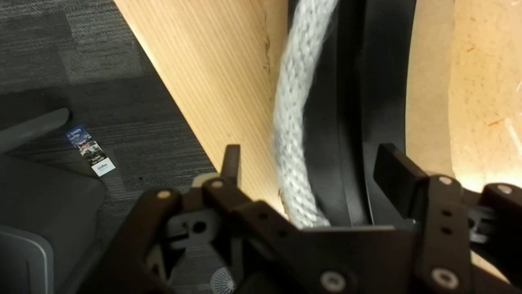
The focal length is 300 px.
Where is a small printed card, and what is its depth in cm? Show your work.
Pixel: (82, 141)
Opposite edges: (72, 128), (107, 172)
Size in pixels = sqrt((107 - 72)**2 + (172 - 128)**2) = 56 px
Physical size ~ 21.8 cm
Distance from the camera = focal length * physical size / size in pixels = 300 * 21.8 / 56 = 116.8 cm
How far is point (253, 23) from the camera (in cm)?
22.5
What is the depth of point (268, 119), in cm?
25.1
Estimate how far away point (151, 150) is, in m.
1.229
